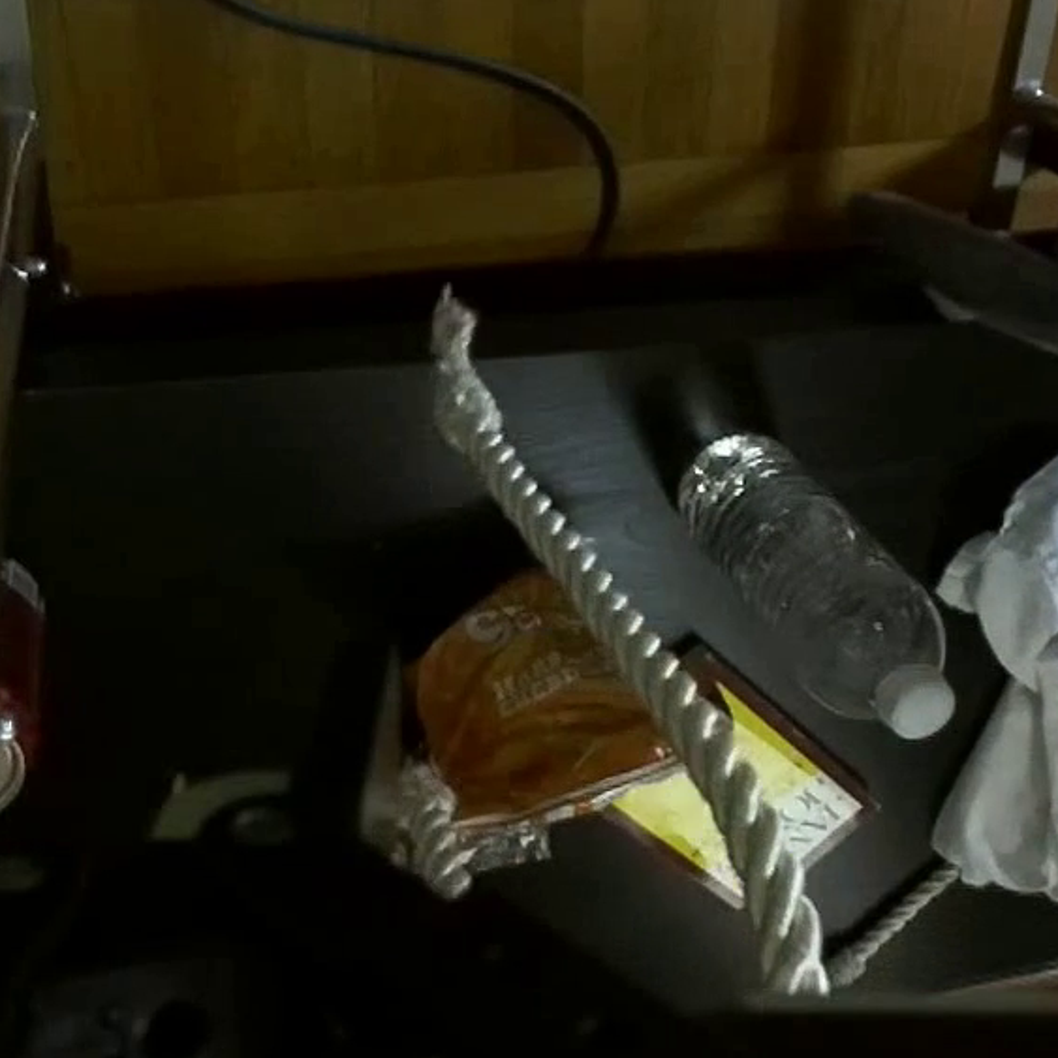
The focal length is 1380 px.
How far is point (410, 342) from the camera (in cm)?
63.5
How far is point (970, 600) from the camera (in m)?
0.744
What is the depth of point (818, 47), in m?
1.045
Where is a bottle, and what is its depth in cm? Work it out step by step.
Position in the image: (822, 581)
Edges: (778, 631), (871, 539)
Size in pixels = √((871 − 778)² + (631 − 539)²) = 131 px
True size ≈ 5.5 cm
Distance = focal length × true size ÷ size in pixels = 1380 × 5.5 ÷ 131 = 57.9 cm
